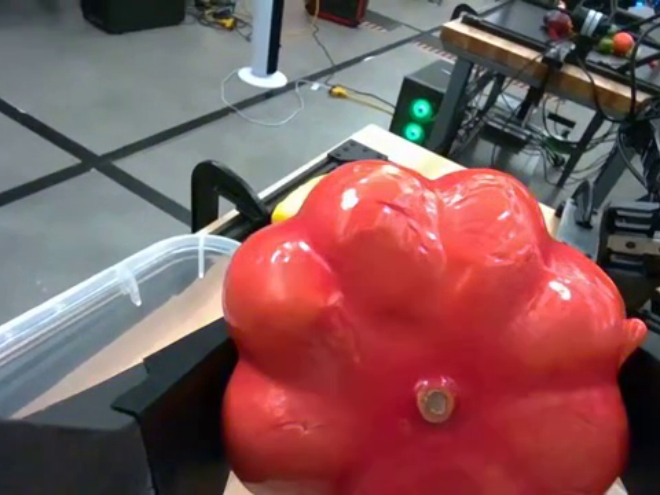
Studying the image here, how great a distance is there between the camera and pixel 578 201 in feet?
1.90

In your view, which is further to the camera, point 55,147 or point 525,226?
point 55,147

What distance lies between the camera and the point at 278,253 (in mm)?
76

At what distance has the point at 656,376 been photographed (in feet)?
0.23

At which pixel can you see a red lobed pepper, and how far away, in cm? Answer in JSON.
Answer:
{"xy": [431, 330], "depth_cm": 7.0}

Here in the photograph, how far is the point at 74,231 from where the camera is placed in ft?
5.32

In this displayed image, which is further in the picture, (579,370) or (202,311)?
(202,311)

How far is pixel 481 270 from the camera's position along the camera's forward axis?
0.225 ft

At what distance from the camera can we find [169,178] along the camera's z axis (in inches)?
76.24

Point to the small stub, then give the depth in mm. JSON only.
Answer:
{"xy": [432, 403], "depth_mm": 70}

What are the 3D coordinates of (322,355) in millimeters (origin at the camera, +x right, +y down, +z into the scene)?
(-1, 17, 72)

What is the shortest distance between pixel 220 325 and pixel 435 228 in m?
0.05

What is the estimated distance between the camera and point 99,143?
2025 mm

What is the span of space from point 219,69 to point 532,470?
306.2 centimetres

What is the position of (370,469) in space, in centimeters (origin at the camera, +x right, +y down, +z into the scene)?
(0.7, 3.7, 7.3)

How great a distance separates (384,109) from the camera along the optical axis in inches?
111.04

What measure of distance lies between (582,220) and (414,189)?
0.57 metres

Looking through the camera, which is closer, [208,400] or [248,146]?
[208,400]

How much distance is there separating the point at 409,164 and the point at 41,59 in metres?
2.63
